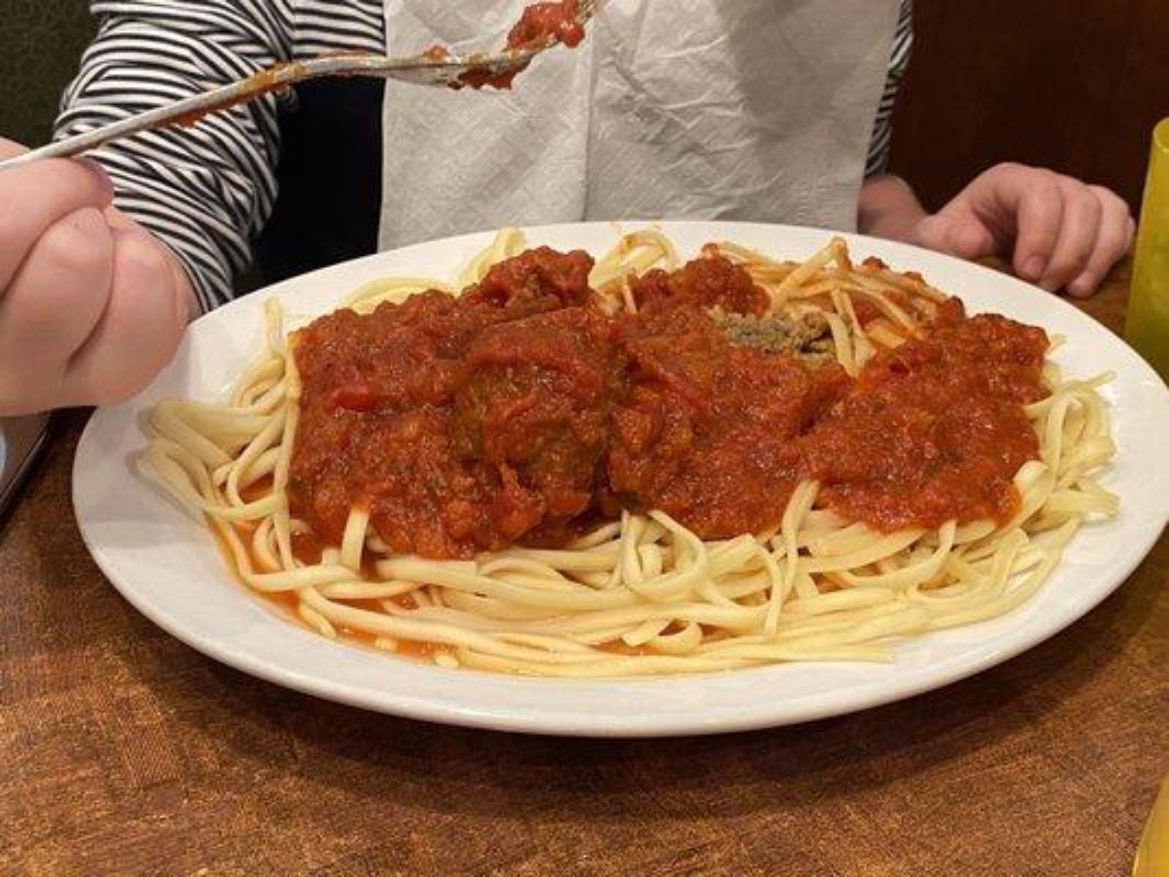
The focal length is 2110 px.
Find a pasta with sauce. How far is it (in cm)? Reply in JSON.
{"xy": [645, 461], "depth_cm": 56.4}
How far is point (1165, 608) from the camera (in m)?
0.554
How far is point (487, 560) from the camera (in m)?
0.560
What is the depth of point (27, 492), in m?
0.593
